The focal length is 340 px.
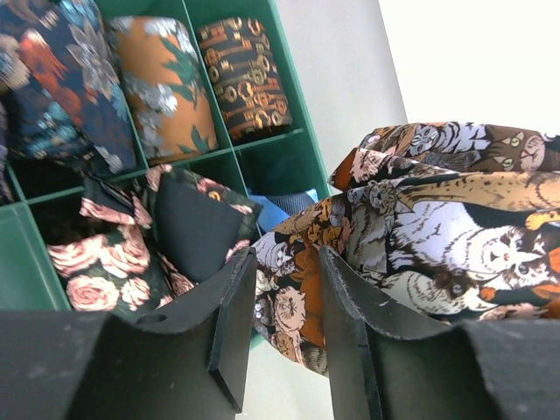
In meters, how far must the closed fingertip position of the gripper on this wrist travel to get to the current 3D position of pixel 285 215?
0.083

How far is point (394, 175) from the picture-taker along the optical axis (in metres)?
0.110

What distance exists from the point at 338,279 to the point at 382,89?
451mm

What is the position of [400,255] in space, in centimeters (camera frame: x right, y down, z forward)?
(3.3, 1.3, 9.8)

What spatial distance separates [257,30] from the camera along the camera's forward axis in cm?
22.8

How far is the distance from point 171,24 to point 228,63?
0.146 ft

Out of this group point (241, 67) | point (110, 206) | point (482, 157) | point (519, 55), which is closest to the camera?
point (482, 157)

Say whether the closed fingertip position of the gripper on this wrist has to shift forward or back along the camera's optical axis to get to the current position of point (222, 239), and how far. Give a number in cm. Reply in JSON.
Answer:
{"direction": "forward", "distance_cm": 5.4}

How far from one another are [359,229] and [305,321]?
42 mm

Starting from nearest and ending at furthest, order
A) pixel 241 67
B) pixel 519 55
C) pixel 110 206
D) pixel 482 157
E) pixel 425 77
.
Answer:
pixel 482 157, pixel 110 206, pixel 241 67, pixel 519 55, pixel 425 77

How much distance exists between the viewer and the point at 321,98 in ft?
1.306

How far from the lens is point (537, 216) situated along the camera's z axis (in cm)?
8.4

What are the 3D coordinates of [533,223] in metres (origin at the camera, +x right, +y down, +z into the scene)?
(0.061, 0.003, 0.083)

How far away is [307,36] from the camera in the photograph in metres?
0.394

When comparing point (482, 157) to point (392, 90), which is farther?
point (392, 90)

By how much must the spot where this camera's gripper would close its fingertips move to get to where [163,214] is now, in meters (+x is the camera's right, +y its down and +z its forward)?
(-0.069, -0.017, 0.042)

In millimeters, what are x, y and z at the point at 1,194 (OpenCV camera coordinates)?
(-130, -7, 156)

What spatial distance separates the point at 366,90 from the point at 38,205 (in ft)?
1.343

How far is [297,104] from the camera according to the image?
25.3 cm

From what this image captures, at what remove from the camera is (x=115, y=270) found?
0.163 metres

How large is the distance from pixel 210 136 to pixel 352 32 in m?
0.339

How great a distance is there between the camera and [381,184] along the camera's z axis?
0.110 metres

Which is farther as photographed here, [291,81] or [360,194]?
[291,81]

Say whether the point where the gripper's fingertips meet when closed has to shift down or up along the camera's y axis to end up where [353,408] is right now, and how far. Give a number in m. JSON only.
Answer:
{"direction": "down", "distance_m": 0.024}

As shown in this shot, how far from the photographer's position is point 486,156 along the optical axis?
0.340 feet

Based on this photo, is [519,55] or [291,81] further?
[519,55]

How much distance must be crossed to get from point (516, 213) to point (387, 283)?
3.8 centimetres
